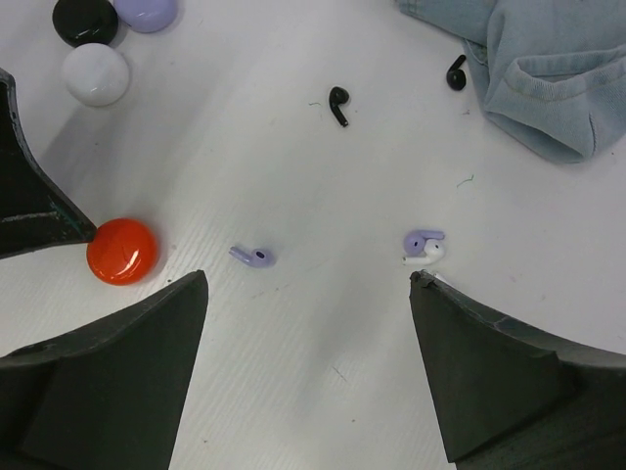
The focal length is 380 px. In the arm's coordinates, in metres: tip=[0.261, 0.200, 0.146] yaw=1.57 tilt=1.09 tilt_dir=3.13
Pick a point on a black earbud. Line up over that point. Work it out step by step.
Black earbud: pixel (455, 77)
Spot straight below the gripper: (307, 295)
Error right in the picture ≈ 0.119 m
Error up in the picture ≈ 0.174 m
Picture right, in the arm's axes = (cos(yaw), sin(yaw)) = (cos(1.57), sin(1.57)) = (0.001, 1.000)
Picture up, in the arm's axes = (-sin(yaw), cos(yaw)) = (-1.000, 0.001)
Move = error right × picture right + error up × picture up = 0.119 × (0.001, 1.000) + 0.174 × (-1.000, 0.001) = (-0.174, 0.119) m
Target = tip + move = (0.261, 0.200) + (-0.174, 0.119) = (0.087, 0.319) m
Distance to move = √((-0.174)² + 0.119²) = 0.211 m
Lined up before the move (within 0.02 m)? 0.211 ≥ 0.02, so no
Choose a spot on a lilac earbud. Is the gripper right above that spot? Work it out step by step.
Lilac earbud: pixel (259, 258)
Spot straight below the gripper: (307, 295)
Error right in the picture ≈ -0.035 m
Error up in the picture ≈ 0.026 m
Picture right, in the arm's axes = (cos(yaw), sin(yaw)) = (cos(1.57), sin(1.57)) = (0.001, 1.000)
Picture up, in the arm's axes = (-sin(yaw), cos(yaw)) = (-1.000, 0.001)
Move = error right × picture right + error up × picture up = -0.035 × (0.001, 1.000) + 0.026 × (-1.000, 0.001) = (-0.026, -0.035) m
Target = tip + move = (0.261, 0.200) + (-0.026, -0.035) = (0.235, 0.165) m
Distance to move = √((-0.026)² + (-0.035)²) = 0.044 m
Lined up (within 0.02 m)? 0.044 ≥ 0.02, so no
